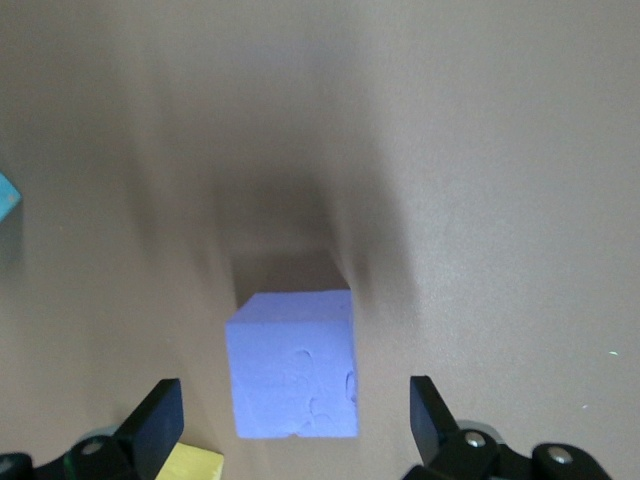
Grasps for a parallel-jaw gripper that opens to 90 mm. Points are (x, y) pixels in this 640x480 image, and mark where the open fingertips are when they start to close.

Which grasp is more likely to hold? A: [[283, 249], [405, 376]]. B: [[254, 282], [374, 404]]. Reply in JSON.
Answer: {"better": "B", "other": "slips"}

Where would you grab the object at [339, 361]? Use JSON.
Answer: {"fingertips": [[220, 355], [387, 351]]}

